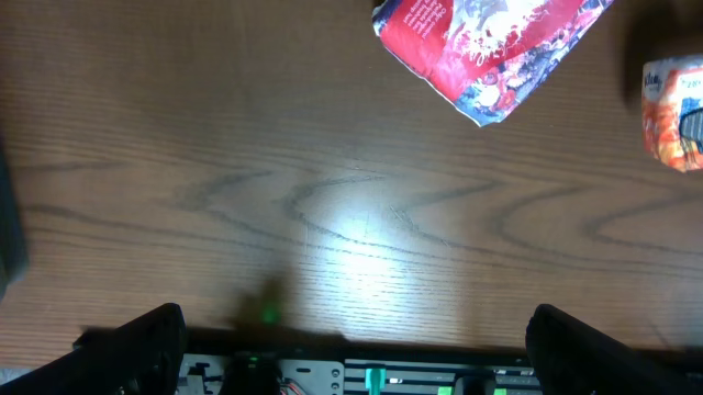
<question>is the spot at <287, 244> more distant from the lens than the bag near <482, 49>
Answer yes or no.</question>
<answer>yes</answer>
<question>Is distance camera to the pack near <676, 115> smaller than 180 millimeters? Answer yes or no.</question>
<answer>no</answer>
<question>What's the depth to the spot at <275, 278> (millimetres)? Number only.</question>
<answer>382</answer>
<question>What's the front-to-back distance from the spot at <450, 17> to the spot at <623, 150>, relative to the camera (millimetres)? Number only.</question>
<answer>90</answer>
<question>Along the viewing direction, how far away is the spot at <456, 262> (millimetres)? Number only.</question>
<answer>373</answer>
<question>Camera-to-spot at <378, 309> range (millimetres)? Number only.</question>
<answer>394</answer>
